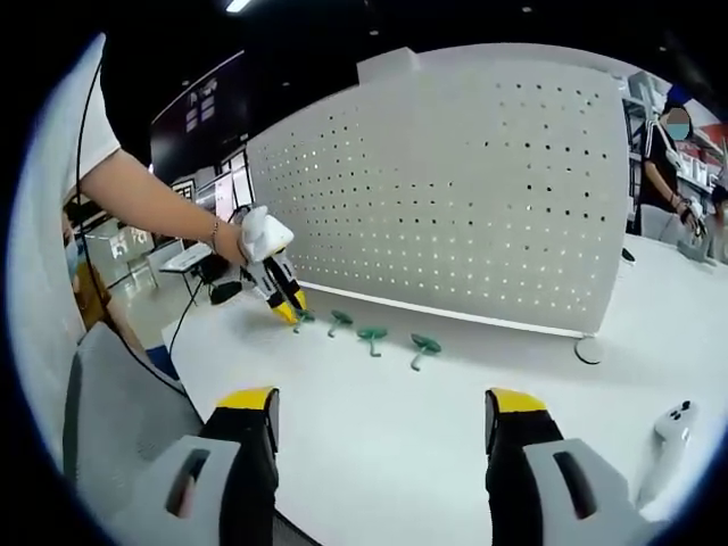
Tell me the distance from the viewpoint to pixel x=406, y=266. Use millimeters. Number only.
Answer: 379
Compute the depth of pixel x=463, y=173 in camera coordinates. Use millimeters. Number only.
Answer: 269
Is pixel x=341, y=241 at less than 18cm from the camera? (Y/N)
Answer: N.
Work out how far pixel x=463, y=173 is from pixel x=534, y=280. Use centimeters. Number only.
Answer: 16.9
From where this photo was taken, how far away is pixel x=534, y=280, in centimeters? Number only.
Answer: 27.6
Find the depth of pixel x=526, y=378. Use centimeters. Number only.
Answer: 23.3
